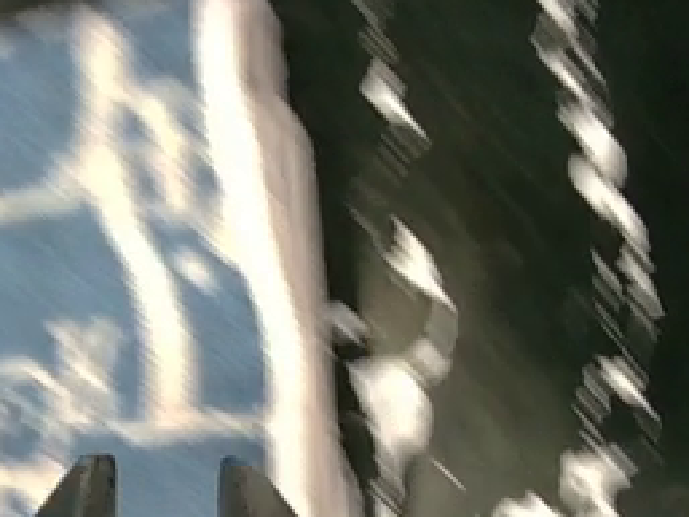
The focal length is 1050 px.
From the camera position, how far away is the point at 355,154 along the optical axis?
221 mm

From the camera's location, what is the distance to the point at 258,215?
0.658ft

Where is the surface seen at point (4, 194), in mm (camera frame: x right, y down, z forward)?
(-72, -14, 216)

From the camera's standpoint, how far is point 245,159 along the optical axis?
0.199 m

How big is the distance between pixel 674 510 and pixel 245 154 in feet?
0.345

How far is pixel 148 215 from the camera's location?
0.207 meters

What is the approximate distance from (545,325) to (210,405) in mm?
68

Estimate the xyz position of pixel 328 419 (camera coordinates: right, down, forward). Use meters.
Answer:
(-0.004, 0.034, 0.220)

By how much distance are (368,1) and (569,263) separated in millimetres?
65

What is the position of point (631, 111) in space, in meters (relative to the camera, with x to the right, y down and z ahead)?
(0.051, -0.026, 0.203)

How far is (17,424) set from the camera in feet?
0.744

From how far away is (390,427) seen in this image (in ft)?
0.732

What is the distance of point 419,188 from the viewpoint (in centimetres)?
21.7

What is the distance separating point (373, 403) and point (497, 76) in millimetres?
70

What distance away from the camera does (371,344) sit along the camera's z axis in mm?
223

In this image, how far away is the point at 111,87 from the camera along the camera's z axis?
0.203 meters
